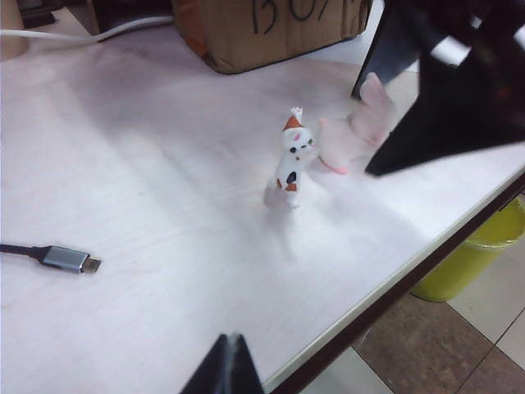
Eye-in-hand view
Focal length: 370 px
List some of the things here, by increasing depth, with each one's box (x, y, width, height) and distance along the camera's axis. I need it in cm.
1. white cat figurine: [272, 107, 46, 101]; 21.6 cm
2. brown cardboard box: [172, 0, 200, 74]; 32.3 cm
3. brown cardboard box: [0, 0, 29, 61]; 33.7 cm
4. white cable: [0, 16, 173, 27]; 39.5 cm
5. yellow bucket: [411, 199, 114, 103]; 84.9 cm

